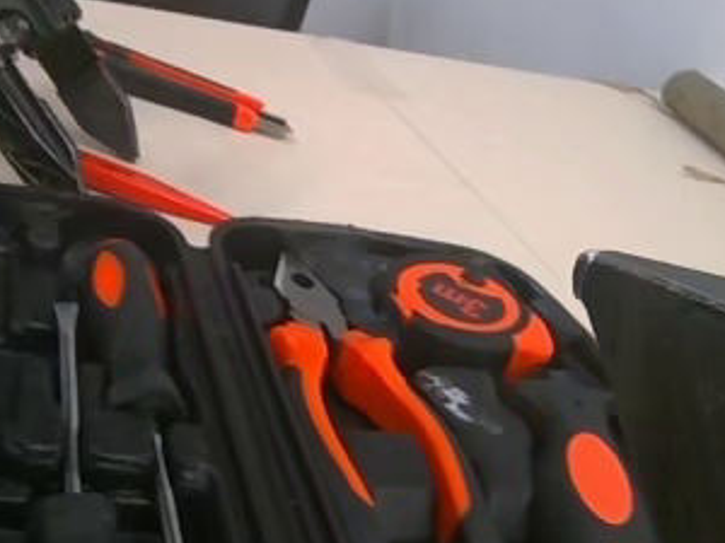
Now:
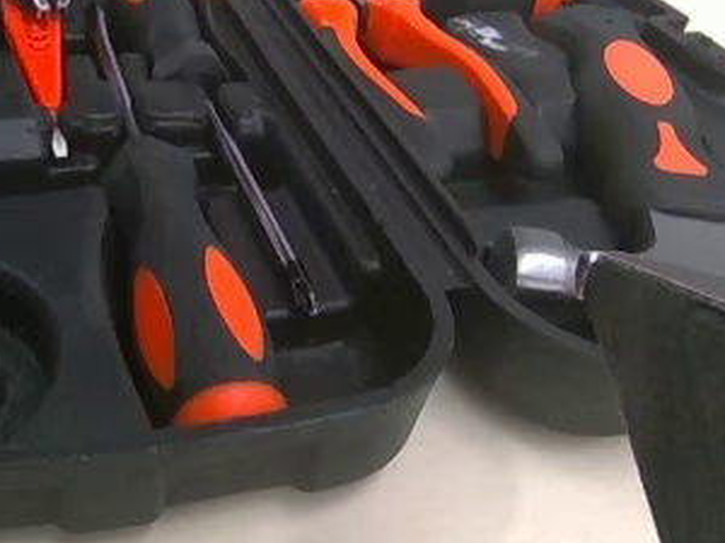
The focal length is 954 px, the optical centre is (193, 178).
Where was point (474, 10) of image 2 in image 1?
[447, 365]
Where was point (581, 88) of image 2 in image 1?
[540, 480]
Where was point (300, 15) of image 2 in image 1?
[268, 353]
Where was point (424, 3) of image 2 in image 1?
[397, 349]
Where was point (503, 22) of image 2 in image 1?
[473, 384]
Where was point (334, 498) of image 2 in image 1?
out of view
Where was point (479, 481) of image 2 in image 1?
out of view
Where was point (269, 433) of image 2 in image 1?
out of view
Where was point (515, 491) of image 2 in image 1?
out of view
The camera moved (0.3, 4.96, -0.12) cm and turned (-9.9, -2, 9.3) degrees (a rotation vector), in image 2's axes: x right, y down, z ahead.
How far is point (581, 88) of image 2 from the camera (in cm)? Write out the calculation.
Same point in image 1: (540, 480)
Lens distortion: small
Without the rotation = (540, 480) rotated by (9.9, 2, -9.3) degrees = (596, 249)
Disparity in y = 249 - 88 = 161 px
Pixels from centre = 249 - 178 = 71 px
Depth = (focal length × move down - pixels from centre × move ahead) / disparity = (954 × 4.96 - 71 × (-0.12)) / 161 = (4731.84 - (-8.52)) / 161 = 4740.36 / 161 = 29.4 cm
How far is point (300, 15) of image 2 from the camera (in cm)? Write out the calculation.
Same point in image 1: (268, 353)
Lens distortion: small
Without the rotation = (268, 353) rotated by (9.9, 2, -9.3) degrees = (314, 170)
Disparity in y = 170 - 15 = 155 px
Pixels from centre = 170 - 178 = -8 px
Depth = (focal length × move down - pixels from centre × move ahead) / disparity = (954 × 4.96 - (-8) × (-0.12)) / 155 = (4731.84 - 0.96) / 155 = 4730.88 / 155 = 30.5 cm
